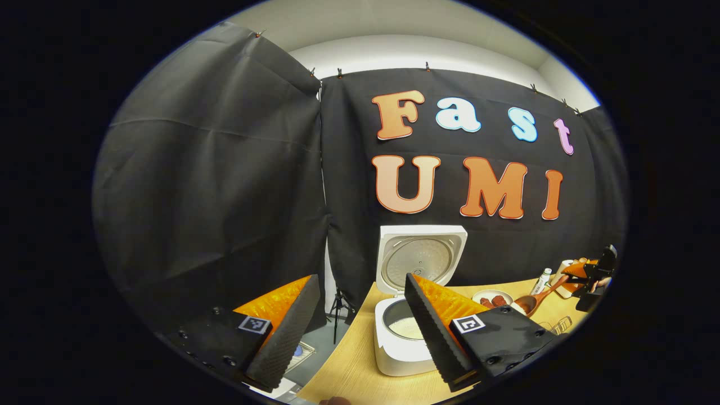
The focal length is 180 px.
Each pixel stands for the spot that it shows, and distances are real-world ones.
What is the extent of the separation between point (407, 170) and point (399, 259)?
532 mm

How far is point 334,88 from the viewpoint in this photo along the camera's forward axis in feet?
2.91

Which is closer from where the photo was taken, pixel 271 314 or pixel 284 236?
pixel 271 314

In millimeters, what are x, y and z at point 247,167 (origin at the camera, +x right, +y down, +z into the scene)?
(-361, -126, 486)

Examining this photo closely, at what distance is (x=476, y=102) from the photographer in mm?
652

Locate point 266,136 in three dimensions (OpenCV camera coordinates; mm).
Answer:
(-346, -276, 561)

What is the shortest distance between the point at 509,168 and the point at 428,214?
0.51m

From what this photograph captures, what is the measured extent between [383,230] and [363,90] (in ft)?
3.03

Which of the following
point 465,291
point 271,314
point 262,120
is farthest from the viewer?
point 465,291

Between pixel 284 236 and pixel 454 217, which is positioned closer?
pixel 284 236

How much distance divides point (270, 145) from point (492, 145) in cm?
98.7

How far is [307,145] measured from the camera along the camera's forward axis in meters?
0.83

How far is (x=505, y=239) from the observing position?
2.185ft

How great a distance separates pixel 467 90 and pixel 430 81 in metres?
0.21

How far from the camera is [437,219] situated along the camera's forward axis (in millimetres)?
795

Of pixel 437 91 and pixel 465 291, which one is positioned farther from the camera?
pixel 437 91

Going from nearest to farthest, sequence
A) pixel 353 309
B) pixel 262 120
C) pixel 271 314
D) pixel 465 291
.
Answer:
pixel 271 314 → pixel 262 120 → pixel 465 291 → pixel 353 309

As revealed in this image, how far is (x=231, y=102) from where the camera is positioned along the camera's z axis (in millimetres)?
372

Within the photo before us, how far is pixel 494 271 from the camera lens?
69.2 centimetres

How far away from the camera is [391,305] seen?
422 millimetres

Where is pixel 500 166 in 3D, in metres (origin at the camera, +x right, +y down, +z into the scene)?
(0.678, -0.195, 0.651)

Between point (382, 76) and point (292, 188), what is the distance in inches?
34.69

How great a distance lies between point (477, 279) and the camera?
727mm
